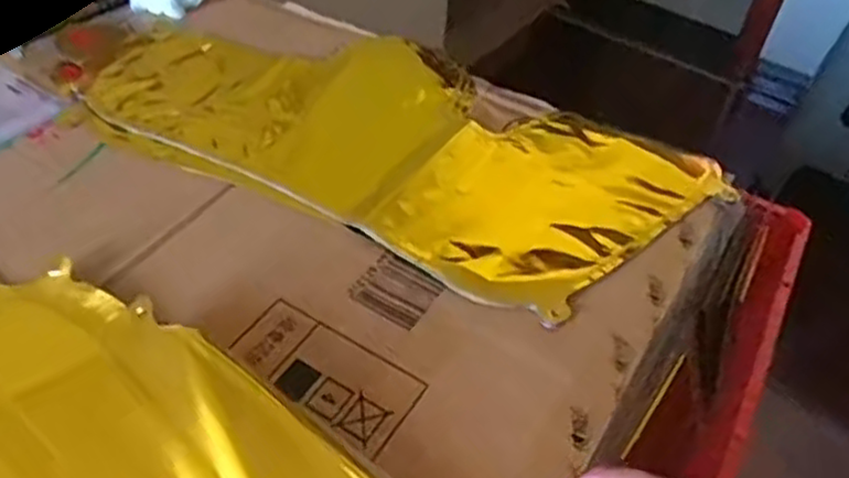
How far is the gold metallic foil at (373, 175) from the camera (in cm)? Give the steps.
Endpoints: (123, 46), (642, 249)
True size ≈ 35.4 cm
Apparent size = √((642 - 123)² + (249 - 46)²) = 557 px
Focal length ≈ 760 px
Distance from the camera = focal length · true size / apparent size = 760 · 35.4 / 557 = 48.3 cm
